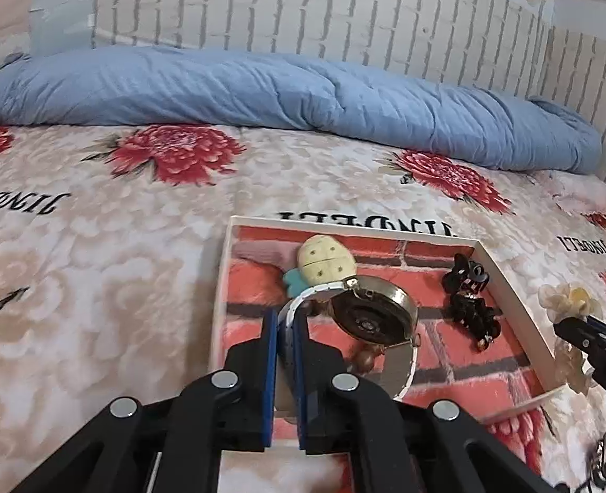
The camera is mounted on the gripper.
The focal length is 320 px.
Input: What's the camera depth reading for the gold-cased wristwatch @ x=374, y=319?
Output: 14.3 centimeters.
Input: The spot at x=403, y=207 vs the floral bedspread @ x=48, y=271: how much deeper into the scene is the first?
Output: 22.9 centimeters.
Input: Where along the depth axis is the spot at x=212, y=145, counting from the camera?
Output: 57.4 centimeters.
